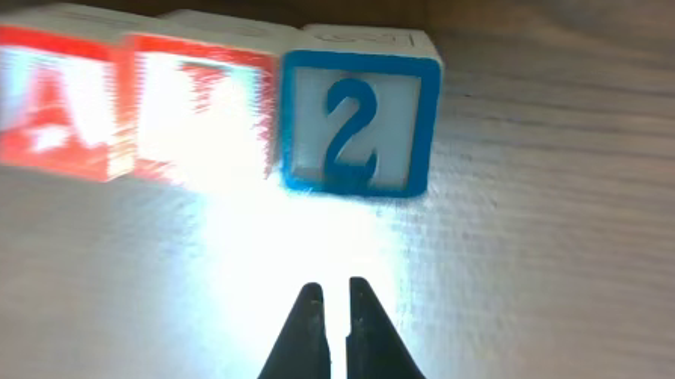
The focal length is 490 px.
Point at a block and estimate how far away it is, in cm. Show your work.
Pixel: (363, 71)
Edge pixels: (281, 106), (435, 115)
Span in pixels = √((435 - 281)² + (115 - 106)²) = 154 px
Actual span ≈ 2.8 cm
Distance from the camera = focal length · actual span / span in pixels = 490 · 2.8 / 154 = 8.9 cm
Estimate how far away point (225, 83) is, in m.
0.09
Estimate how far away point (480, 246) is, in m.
0.13
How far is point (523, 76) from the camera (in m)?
0.12
